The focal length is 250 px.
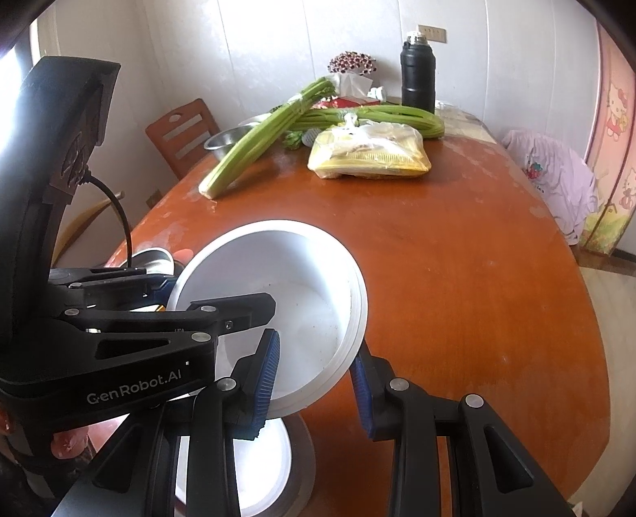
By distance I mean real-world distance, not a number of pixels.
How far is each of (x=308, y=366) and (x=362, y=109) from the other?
55.0 cm

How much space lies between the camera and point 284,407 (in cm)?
8.8

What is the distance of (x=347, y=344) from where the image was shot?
3.91 inches

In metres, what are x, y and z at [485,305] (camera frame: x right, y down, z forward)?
(0.184, 0.049, 0.229)

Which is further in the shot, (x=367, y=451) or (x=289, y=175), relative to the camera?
(x=289, y=175)

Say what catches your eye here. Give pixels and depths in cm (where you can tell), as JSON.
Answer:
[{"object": "white dish", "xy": [258, 460]}, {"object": "wooden chair", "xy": [183, 131], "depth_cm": 98.3}, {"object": "white bowl", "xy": [278, 269], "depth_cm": 16.3}]

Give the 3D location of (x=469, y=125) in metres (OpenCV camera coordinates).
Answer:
(0.501, -0.447, 0.638)

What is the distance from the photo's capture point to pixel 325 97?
0.508m

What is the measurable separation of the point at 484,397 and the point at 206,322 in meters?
0.230

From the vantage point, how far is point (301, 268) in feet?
0.515

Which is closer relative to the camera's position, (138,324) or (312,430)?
(138,324)

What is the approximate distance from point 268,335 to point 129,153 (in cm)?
135.1

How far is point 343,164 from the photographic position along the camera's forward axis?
1.289ft

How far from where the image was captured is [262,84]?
0.974 meters

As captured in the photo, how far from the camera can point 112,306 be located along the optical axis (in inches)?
4.04

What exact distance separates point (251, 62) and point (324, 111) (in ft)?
2.560

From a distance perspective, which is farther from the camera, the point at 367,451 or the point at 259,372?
the point at 367,451

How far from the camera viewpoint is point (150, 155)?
1057 millimetres
